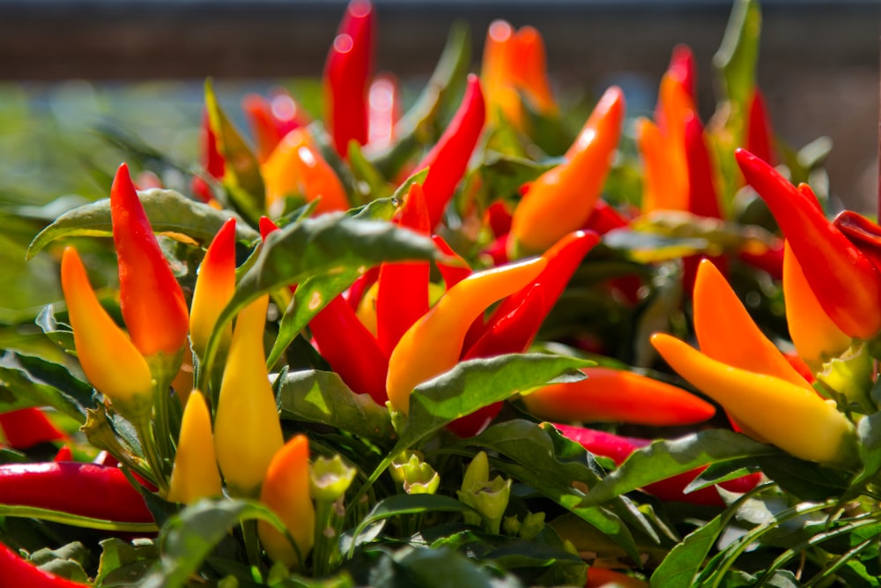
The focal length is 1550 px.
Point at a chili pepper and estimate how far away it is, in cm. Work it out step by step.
Pixel: (145, 281)
Edge pixels: (119, 167), (172, 376)
Size in pixels = √((172 - 119)² + (376 - 167)²) = 216 px
Physical size ≈ 4.4 cm
Depth = focal length × physical size / size in pixels = 1550 × 4.4 / 216 = 31.6 cm
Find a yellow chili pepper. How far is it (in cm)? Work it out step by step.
Pixel: (767, 404)
Edge pixels: (651, 340), (854, 453)
Size in pixels = √((854 - 651)² + (453 - 340)²) = 232 px
Physical size ≈ 4.7 cm
Depth = focal length × physical size / size in pixels = 1550 × 4.7 / 232 = 31.4 cm
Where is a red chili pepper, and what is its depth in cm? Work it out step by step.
Pixel: (662, 487)
Edge pixels: (554, 427), (748, 490)
Size in pixels = √((748 - 554)² + (490 - 427)²) = 204 px
Physical size ≈ 4.6 cm
Depth = focal length × physical size / size in pixels = 1550 × 4.6 / 204 = 35.0 cm
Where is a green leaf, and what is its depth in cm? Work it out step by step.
Pixel: (157, 213)
Edge pixels: (33, 238), (255, 231)
Size in pixels = √((255 - 33)² + (238 - 231)²) = 222 px
Physical size ≈ 5.0 cm
Depth = focal length × physical size / size in pixels = 1550 × 5.0 / 222 = 34.9 cm
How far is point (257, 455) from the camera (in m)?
0.30
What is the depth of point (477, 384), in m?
0.30
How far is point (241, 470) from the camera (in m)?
0.30
